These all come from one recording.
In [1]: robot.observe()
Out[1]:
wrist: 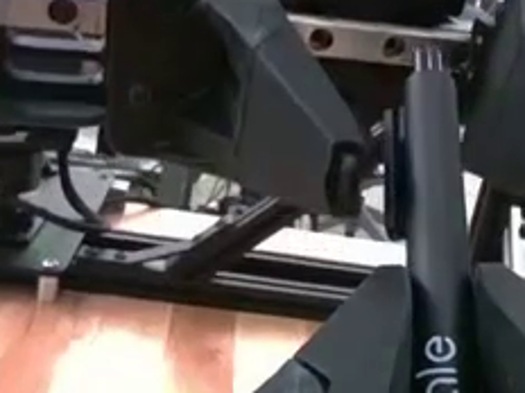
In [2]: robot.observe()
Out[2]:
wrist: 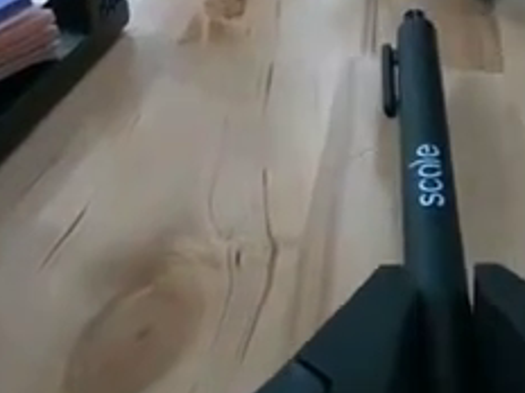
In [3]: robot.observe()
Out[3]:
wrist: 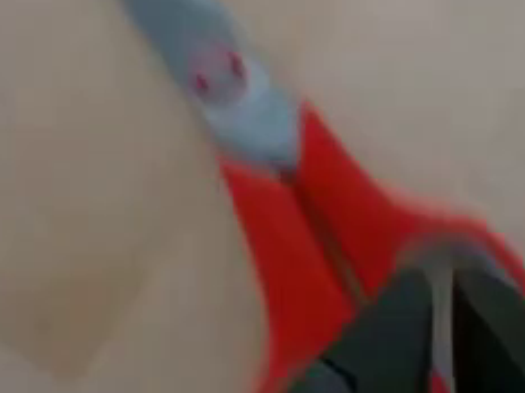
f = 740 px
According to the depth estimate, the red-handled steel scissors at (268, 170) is sixteen centimetres from the camera.
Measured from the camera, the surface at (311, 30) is seventeen centimetres away.
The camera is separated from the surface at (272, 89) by sixteen centimetres.
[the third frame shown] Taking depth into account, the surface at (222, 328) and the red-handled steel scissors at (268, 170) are four centimetres apart.
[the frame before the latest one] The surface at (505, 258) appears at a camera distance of thirteen centimetres.
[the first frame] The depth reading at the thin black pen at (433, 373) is nine centimetres.
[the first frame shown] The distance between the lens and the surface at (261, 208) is fifty-three centimetres.
